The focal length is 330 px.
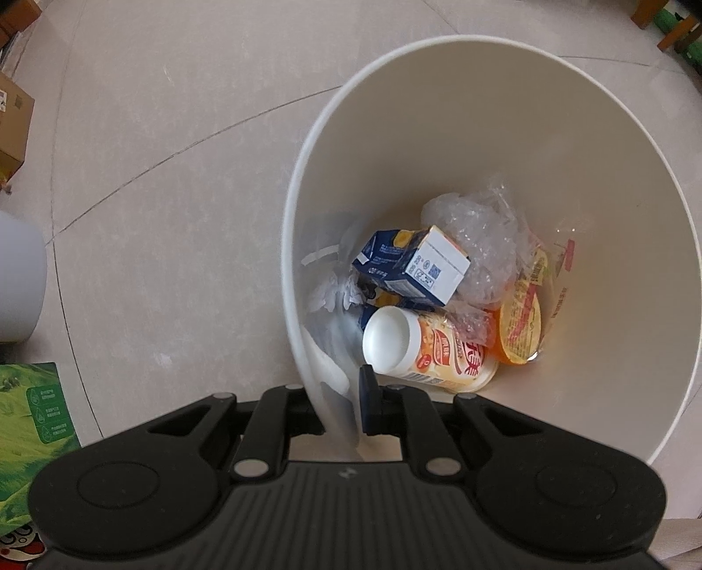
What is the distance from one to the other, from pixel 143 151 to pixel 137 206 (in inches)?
3.55

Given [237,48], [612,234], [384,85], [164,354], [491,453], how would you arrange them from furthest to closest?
[237,48], [164,354], [612,234], [384,85], [491,453]

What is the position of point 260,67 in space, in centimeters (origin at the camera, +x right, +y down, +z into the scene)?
(-13.2, -34.9, 39.9)

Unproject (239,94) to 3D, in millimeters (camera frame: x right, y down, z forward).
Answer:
(-156, -292, 392)

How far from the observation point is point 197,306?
0.359 m

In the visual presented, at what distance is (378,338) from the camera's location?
260 millimetres

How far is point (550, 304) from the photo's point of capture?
10.12 inches

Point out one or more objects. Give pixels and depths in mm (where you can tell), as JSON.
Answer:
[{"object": "green printed box", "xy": [31, 421]}, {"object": "white bin", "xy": [614, 184], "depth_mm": 158}, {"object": "orange snack cup", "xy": [520, 327], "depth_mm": 249}, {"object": "blue-and-white carton", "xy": [413, 268], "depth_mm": 206}, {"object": "orange label", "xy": [428, 349], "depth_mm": 239}]

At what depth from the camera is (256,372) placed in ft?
1.157

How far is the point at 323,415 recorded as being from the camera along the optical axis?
0.104m

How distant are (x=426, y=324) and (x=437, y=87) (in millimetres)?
166

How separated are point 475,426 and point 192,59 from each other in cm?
61.5

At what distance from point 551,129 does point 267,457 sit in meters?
0.223

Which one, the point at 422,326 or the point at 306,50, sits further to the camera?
the point at 306,50

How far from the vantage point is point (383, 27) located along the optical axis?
41.5 centimetres

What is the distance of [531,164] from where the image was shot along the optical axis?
0.194 m

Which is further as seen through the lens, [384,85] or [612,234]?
[612,234]

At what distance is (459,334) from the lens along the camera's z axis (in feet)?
0.844
